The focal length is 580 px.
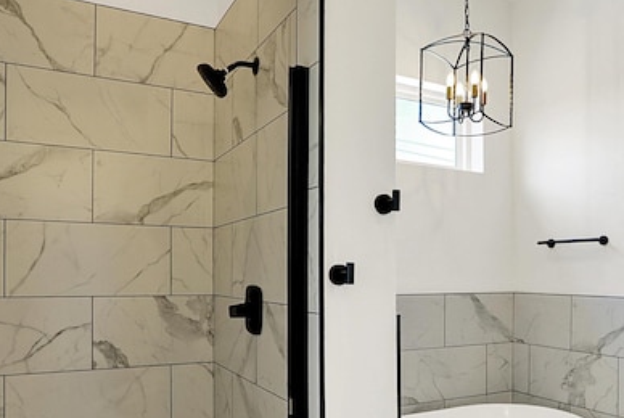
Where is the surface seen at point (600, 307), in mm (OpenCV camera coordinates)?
(1457, 496, 2745)

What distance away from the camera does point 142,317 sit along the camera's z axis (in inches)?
96.5

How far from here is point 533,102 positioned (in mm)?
3356

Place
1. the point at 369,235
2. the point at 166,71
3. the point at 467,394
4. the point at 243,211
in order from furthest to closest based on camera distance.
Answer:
the point at 467,394 > the point at 166,71 > the point at 243,211 > the point at 369,235

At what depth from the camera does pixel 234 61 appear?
7.96ft

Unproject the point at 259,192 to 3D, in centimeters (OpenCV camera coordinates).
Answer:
(-17, -5, 202)

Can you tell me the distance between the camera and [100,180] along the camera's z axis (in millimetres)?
2453

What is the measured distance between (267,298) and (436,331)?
1494 millimetres

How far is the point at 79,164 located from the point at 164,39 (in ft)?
2.07

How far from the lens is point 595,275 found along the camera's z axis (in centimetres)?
281

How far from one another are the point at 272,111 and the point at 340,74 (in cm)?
37

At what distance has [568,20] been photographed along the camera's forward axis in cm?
316

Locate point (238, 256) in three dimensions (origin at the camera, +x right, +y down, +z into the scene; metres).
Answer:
(-0.27, 0.18, 2.22)

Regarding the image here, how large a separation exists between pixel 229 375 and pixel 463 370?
4.72ft

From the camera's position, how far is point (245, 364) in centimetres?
212

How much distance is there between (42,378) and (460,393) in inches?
79.9

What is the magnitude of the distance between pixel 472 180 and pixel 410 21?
94 cm

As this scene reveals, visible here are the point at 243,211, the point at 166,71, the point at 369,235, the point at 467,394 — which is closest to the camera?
the point at 369,235

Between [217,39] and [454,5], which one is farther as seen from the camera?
[454,5]

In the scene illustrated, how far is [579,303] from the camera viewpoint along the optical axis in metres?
2.88

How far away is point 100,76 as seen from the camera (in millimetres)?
2498

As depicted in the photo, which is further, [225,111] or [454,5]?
[454,5]
